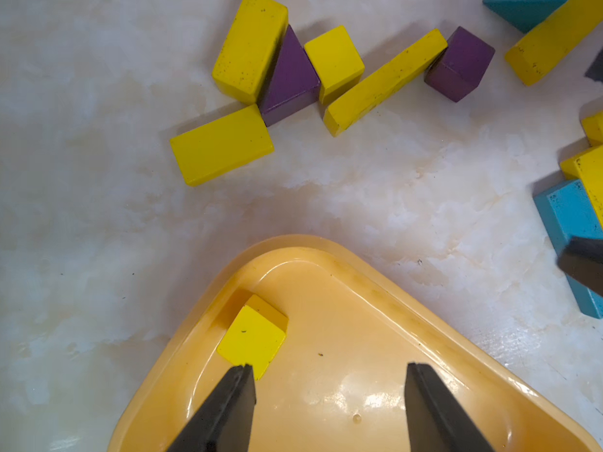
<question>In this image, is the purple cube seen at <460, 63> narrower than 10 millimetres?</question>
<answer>No.</answer>
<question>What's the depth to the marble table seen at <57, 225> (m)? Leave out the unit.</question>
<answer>0.211</answer>
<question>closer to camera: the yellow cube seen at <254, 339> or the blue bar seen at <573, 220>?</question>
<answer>yellow cube</answer>
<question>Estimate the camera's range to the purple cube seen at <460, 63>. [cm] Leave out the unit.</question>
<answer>21.5</answer>
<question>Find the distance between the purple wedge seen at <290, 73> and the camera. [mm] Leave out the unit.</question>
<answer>204</answer>
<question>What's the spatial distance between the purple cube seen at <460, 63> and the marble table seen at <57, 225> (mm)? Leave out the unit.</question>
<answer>280</answer>
